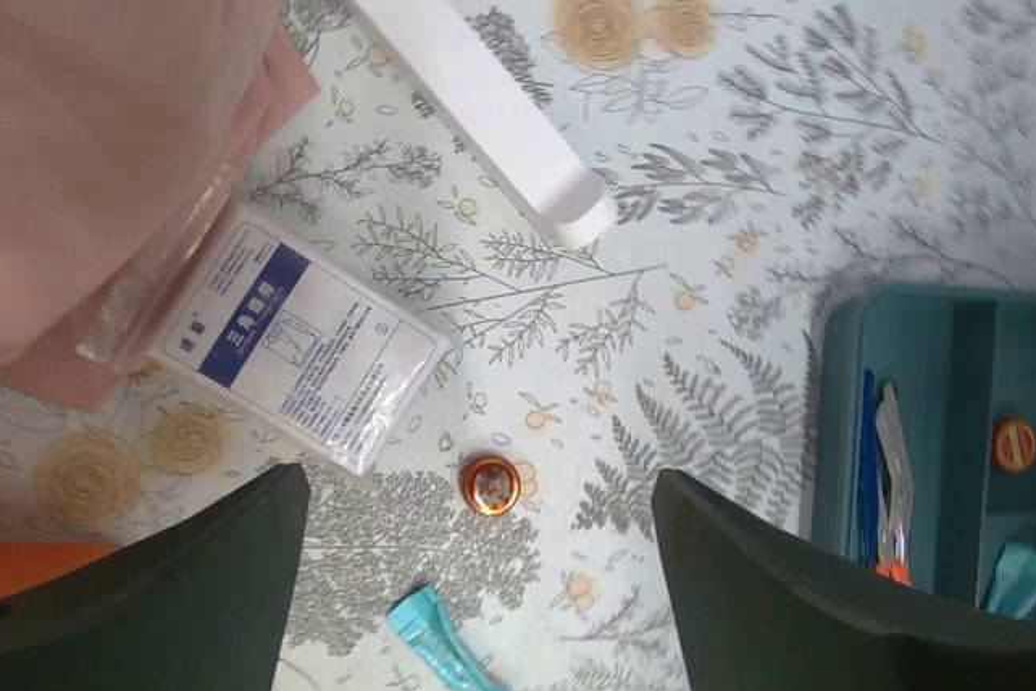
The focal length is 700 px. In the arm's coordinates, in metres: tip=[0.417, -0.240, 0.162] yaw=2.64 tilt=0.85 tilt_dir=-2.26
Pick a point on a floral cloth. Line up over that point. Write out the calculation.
Floral cloth: at (852, 146)
Going straight down, the gripper lands at: (413, 425)
Error right in the image ~ 0.209 m
Error up in the image ~ 0.132 m
Image right, in the arm's axes = (cos(yaw), sin(yaw)) = (cos(2.64), sin(2.64)) = (-0.877, 0.481)
Image up, in the arm's axes = (-sin(yaw), cos(yaw)) = (-0.481, -0.877)
Move = error right * image right + error up * image up = 0.209 * (-0.877, 0.481) + 0.132 * (-0.481, -0.877) = (-0.247, -0.015) m
New position = tip + move = (0.417, -0.240) + (-0.247, -0.015) = (0.170, -0.255) m
Length of the move = sqrt((-0.247)**2 + (-0.015)**2) = 0.247 m
Already lined up (within 0.02 m)? 0.247 >= 0.02, so no
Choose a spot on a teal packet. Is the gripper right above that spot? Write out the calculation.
Teal packet: at (420, 620)
Going straight down, the gripper lands at: (413, 425)
Error right in the image ~ 0.003 m
Error up in the image ~ -0.085 m
Image right, in the arm's axes = (cos(yaw), sin(yaw)) = (cos(2.64), sin(2.64)) = (-0.877, 0.481)
Image up, in the arm's axes = (-sin(yaw), cos(yaw)) = (-0.481, -0.877)
Move = error right * image right + error up * image up = 0.003 * (-0.877, 0.481) + (-0.085) * (-0.481, -0.877) = (0.038, 0.076) m
New position = tip + move = (0.417, -0.240) + (0.038, 0.076) = (0.455, -0.164) m
Length of the move = sqrt(0.038**2 + 0.076**2) = 0.085 m
Lined up (within 0.02 m)? 0.085 >= 0.02, so no
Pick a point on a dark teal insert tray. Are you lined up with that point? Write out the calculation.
Dark teal insert tray: at (990, 355)
Going straight down, the gripper lands at: (413, 425)
Error right in the image ~ 0.272 m
Error up in the image ~ 0.032 m
Image right, in the arm's axes = (cos(yaw), sin(yaw)) = (cos(2.64), sin(2.64)) = (-0.877, 0.481)
Image up, in the arm's axes = (-sin(yaw), cos(yaw)) = (-0.481, -0.877)
Move = error right * image right + error up * image up = 0.272 * (-0.877, 0.481) + 0.032 * (-0.481, -0.877) = (-0.254, 0.103) m
New position = tip + move = (0.417, -0.240) + (-0.254, 0.103) = (0.163, -0.137) m
Length of the move = sqrt((-0.254)**2 + 0.103**2) = 0.274 m
Lined up (within 0.02 m)? 0.274 >= 0.02, so no
